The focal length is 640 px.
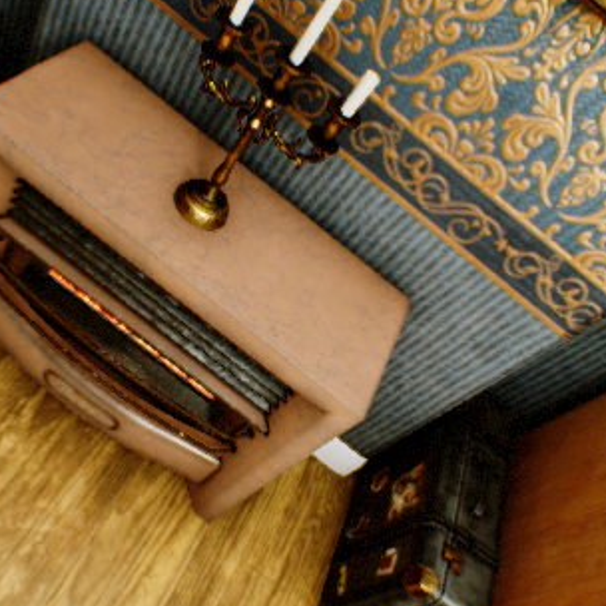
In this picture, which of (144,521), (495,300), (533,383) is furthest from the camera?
(533,383)

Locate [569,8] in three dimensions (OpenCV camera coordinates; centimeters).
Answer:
(54, -60, 143)

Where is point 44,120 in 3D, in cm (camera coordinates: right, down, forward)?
(-64, -45, 154)

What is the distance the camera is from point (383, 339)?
1.78 meters

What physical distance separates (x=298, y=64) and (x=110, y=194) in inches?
21.0

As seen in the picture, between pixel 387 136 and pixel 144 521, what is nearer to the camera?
pixel 387 136

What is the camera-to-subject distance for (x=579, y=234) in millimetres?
1697

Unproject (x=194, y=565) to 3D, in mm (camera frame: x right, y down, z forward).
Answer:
(-367, 876, 2050)

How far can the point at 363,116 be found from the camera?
5.59ft

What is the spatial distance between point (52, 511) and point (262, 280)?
1009mm

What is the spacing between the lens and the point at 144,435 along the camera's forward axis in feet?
6.48

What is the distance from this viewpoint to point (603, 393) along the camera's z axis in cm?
226

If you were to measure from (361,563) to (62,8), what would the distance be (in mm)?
1955

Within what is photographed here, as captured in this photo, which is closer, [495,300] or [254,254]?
[254,254]

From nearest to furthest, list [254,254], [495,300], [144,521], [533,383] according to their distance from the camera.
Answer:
[254,254] → [495,300] → [144,521] → [533,383]

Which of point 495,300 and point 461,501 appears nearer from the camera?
point 495,300

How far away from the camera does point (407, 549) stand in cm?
196

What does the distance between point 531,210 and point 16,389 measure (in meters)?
1.65

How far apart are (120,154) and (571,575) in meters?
1.65

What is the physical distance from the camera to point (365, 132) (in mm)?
1727

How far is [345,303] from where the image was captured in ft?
5.82

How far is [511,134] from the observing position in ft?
5.29

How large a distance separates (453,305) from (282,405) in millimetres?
599
